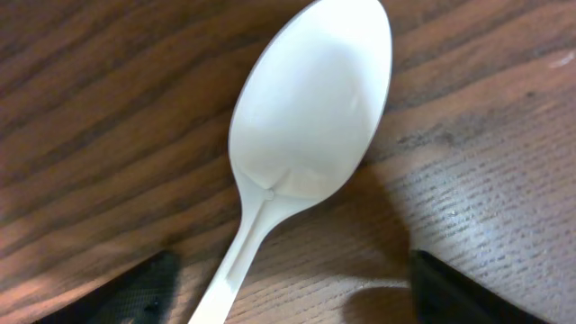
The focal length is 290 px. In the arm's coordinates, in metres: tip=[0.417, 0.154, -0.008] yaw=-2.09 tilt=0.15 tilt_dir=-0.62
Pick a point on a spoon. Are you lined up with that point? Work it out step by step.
Spoon: pixel (309, 109)
Spot straight below the gripper: (287, 260)
Error right in the picture ≈ 0.006 m
Error up in the picture ≈ 0.050 m
Picture right, in the arm's axes = (cos(yaw), sin(yaw)) = (cos(-2.09), sin(-2.09)) = (-0.496, -0.868)
Picture up, in the arm's axes = (-sin(yaw), cos(yaw)) = (0.868, -0.496)
Move = error right × picture right + error up × picture up = 0.006 × (-0.496, -0.868) + 0.050 × (0.868, -0.496) = (0.040, -0.030) m
Target = tip + move = (0.417, 0.154) + (0.040, -0.030) = (0.457, 0.124) m
Length of the move = √(0.040² + (-0.030)²) = 0.050 m
Lined up (within 0.02 m)? 0.050 ≥ 0.02, so no
